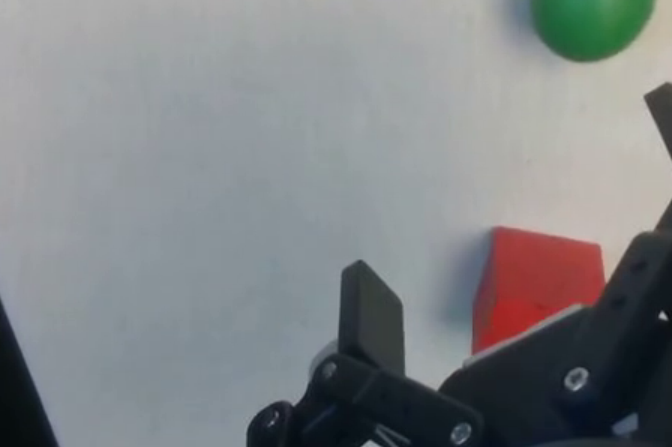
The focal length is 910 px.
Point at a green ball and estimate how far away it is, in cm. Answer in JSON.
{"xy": [594, 0], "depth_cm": 30.3}
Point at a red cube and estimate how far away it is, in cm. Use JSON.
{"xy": [536, 284], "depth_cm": 38.6}
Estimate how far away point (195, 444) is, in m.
0.529
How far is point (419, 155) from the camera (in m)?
0.392
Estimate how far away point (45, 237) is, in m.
0.437
